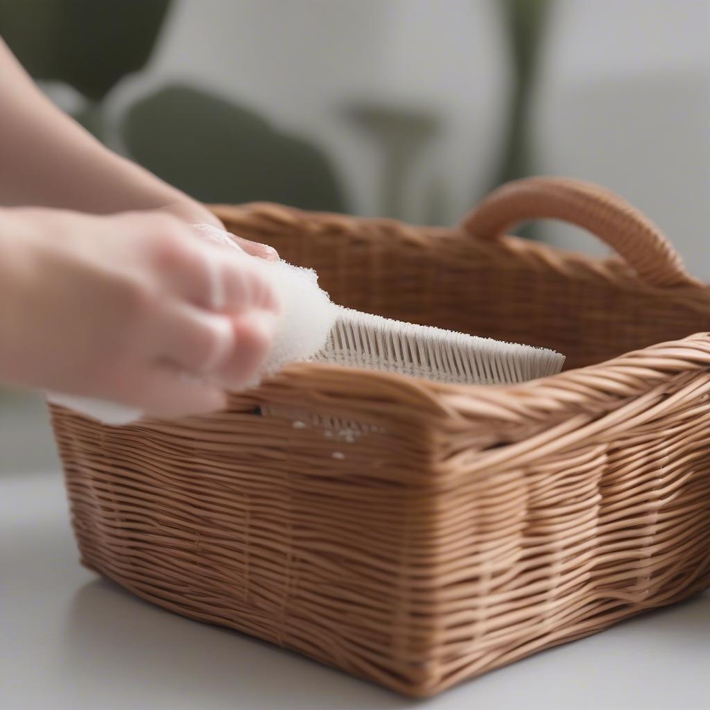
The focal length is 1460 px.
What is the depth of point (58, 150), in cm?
74.5
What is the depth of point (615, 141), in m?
1.234
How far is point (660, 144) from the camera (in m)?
1.247
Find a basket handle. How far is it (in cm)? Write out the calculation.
Position in the image: (587, 217)
Endpoints: (491, 194), (696, 281)
Size in the image = √((696 - 491)² + (281 - 194)²) = 223 px
True size ≈ 13.3 cm
Distance from the camera = focal length · true size / size in the image = 1460 · 13.3 / 223 = 87.1 cm
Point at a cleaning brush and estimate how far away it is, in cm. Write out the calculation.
Position in the image: (360, 342)
Endpoints: (48, 395), (562, 356)
Size in the image = √((562 - 48)² + (395 - 356)²) = 515 px
True size ≈ 24.4 cm
Distance from the camera = focal length · true size / size in the image = 1460 · 24.4 / 515 = 69.2 cm
